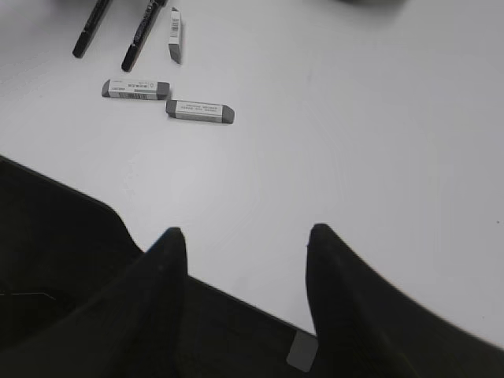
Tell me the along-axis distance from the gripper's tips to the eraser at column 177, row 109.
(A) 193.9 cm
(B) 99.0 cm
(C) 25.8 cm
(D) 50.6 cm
(C) 25.8 cm

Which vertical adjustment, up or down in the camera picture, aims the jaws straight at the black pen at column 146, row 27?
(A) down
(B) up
(B) up

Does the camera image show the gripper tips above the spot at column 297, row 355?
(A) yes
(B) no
(A) yes

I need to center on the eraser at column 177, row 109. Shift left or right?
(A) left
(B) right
(A) left

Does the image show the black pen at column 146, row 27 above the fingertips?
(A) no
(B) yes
(B) yes

